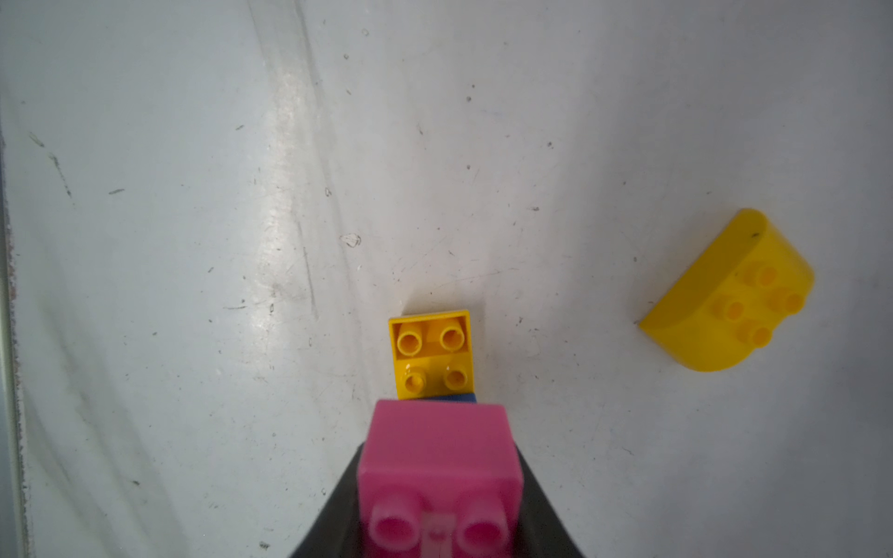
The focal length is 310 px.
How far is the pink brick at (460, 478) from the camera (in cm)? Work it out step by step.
Actual size ~ 3.4 cm
Edges: (357, 478), (522, 478)
Size in the image = 522 - 357 = 165 px
Depth = focal length * actual size / size in the image = 310 * 3.4 / 165 = 6.4 cm
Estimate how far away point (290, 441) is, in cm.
14.9
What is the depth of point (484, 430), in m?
0.072
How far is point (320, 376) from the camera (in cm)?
14.3
